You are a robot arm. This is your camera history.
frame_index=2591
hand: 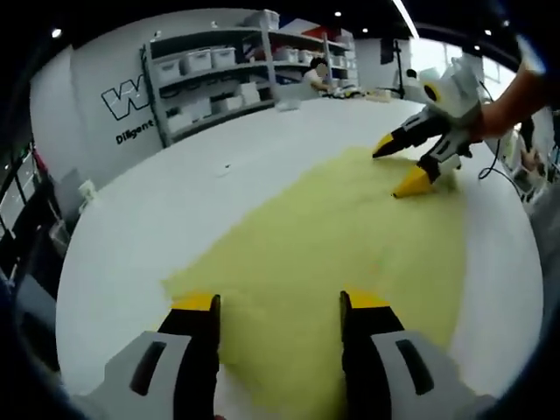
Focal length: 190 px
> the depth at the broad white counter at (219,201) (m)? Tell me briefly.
I'd estimate 0.249 metres.
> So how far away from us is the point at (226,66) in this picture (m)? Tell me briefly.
About 1.537 metres from the camera.
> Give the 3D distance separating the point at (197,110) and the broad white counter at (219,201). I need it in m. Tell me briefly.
Roughly 2.127 metres in a straight line.
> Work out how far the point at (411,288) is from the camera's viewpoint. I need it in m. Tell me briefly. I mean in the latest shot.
The camera is 0.110 metres from the point at (411,288).
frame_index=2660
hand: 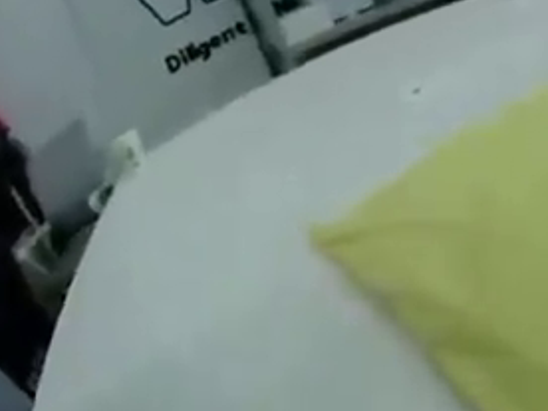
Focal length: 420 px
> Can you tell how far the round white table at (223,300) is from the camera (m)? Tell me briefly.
I'd estimate 0.283 metres.
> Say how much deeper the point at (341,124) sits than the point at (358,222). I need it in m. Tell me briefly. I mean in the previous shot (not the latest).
0.328 metres.
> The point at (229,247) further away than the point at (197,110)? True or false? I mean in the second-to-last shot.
false
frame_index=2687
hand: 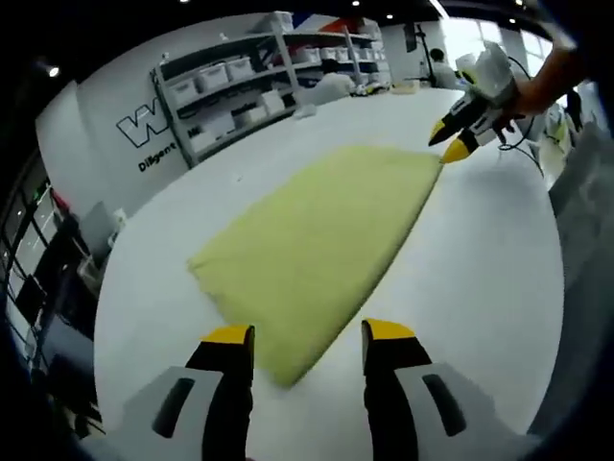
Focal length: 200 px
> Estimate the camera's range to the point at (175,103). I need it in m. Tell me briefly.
I'd estimate 1.364 metres.
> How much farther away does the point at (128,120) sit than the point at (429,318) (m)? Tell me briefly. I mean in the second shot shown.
2.281 metres farther.
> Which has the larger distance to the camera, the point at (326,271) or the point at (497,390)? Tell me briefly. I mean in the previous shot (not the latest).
It's the point at (326,271).
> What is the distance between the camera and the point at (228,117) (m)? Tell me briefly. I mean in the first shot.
The point at (228,117) sits about 2.295 metres away.
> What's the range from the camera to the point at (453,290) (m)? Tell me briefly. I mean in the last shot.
It's about 0.130 metres away.
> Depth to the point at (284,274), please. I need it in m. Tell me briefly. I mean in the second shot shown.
The depth is 0.270 metres.
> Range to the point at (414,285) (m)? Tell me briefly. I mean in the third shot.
Depth: 0.147 metres.
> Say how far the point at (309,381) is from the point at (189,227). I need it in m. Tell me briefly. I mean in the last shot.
Straight line: 0.349 metres.
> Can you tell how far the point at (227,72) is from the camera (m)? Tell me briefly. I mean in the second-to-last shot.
2.520 metres or so.
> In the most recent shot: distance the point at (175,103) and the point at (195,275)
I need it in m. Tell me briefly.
Approximately 2.061 metres.
